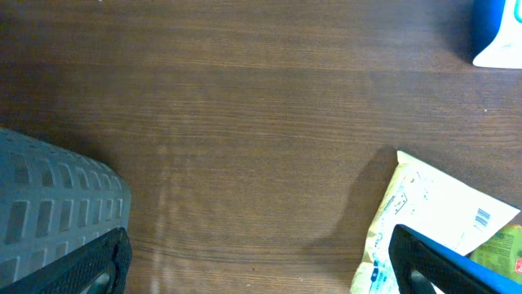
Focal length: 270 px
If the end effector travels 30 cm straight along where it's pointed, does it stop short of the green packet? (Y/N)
N

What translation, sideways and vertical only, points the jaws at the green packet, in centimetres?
right: 25.8 cm, down: 15.9 cm

